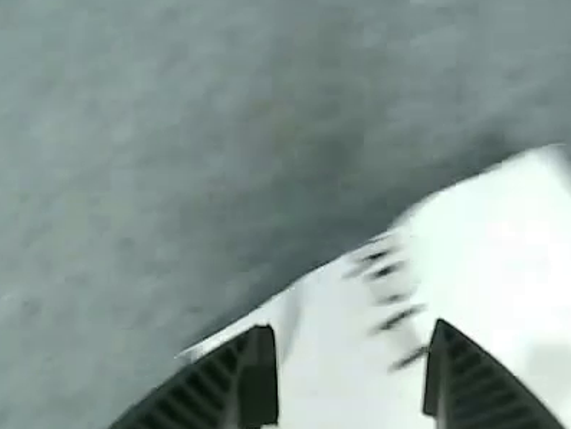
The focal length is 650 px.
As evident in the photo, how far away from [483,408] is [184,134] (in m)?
0.20

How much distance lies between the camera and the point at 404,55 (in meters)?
0.28

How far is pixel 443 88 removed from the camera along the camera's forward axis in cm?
27.4

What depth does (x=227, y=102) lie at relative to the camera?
28.1 cm

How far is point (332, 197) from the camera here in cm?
26.4

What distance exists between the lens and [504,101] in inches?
10.63

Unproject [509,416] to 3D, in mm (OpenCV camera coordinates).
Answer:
(34, 31, 97)

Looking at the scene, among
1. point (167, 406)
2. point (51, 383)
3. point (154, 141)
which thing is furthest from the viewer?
point (154, 141)

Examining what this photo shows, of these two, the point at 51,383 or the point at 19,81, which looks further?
the point at 19,81

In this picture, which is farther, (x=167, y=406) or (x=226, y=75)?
(x=226, y=75)

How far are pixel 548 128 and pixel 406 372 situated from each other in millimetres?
118

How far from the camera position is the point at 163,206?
0.27 m

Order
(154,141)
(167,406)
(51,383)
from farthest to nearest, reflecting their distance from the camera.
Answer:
(154,141), (51,383), (167,406)

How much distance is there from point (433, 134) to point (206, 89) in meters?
0.10

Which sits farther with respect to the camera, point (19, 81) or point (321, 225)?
point (19, 81)

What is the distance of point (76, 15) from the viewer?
0.30 metres

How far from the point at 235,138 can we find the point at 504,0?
0.13 metres

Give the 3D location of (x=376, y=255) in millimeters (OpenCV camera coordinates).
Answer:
(34, 15, 241)

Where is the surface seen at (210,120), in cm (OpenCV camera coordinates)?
(-3.2, -4.0, 27.9)

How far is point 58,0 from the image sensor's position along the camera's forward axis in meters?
0.30

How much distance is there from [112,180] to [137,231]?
0.082 ft

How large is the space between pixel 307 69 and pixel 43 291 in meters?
0.14

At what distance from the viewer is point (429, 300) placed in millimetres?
231
